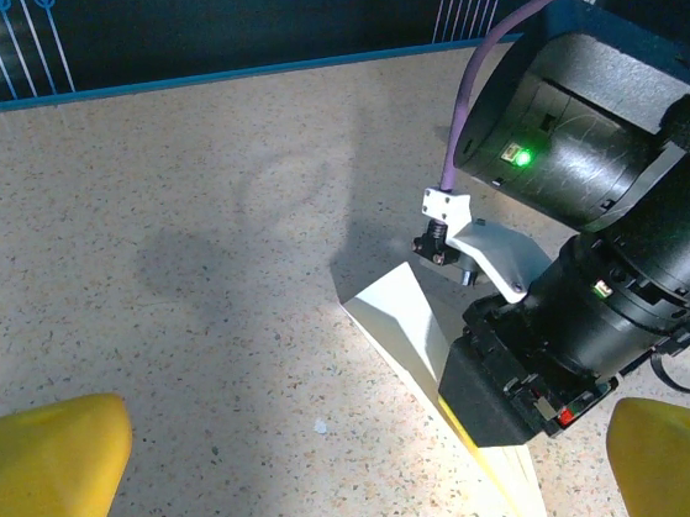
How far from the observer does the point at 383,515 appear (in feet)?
0.89

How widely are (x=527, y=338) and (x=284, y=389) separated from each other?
0.16 metres

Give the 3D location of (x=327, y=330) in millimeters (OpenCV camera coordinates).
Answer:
(-12, 52, 351)

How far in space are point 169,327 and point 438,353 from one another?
18.9 centimetres

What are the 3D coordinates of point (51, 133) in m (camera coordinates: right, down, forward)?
(-0.284, -0.121, 0.467)

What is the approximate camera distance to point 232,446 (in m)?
0.29

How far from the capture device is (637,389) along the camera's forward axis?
1.135 feet

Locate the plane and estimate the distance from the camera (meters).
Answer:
(399,320), 0.356 meters

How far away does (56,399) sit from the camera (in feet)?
0.97

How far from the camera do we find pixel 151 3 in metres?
0.52

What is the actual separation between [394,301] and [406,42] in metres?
0.51

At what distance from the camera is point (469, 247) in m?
0.26

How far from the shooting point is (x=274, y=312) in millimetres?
356

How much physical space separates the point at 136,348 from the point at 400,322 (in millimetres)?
183

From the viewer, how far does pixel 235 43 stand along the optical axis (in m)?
0.60

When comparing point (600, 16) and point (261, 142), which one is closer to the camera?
point (600, 16)

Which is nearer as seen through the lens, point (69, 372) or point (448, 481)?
point (448, 481)

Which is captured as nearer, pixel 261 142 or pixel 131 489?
pixel 131 489
